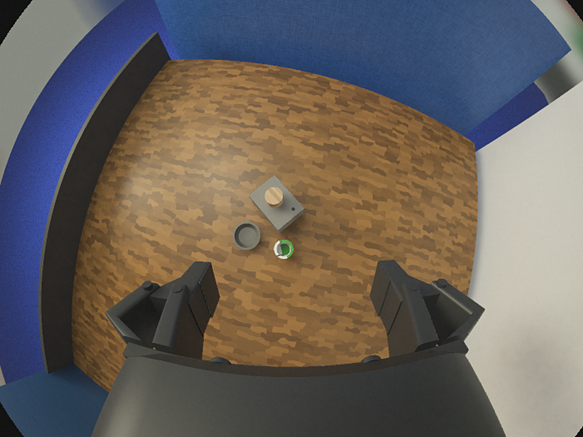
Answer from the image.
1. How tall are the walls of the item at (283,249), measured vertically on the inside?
~2.4 cm
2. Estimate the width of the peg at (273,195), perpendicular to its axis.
~2.8 cm
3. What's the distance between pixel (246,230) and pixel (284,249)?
~7.7 cm
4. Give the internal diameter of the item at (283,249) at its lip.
~2.5 cm
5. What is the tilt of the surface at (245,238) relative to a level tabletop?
~0 deg
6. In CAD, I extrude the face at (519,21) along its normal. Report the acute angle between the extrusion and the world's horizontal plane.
~0 deg
